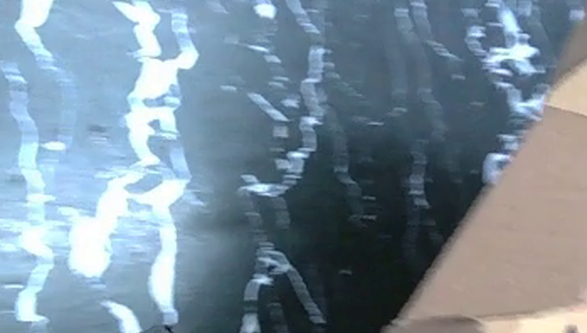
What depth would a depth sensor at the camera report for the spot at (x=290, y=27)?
34.0 cm
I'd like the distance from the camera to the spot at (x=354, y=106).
34.8 cm
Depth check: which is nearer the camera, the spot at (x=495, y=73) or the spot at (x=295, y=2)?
the spot at (x=295, y=2)
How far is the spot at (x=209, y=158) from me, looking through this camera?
30.6 cm
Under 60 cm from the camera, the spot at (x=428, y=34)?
yes
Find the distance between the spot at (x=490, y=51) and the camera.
40.4 cm
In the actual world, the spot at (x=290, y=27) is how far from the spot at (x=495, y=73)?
12.9 cm
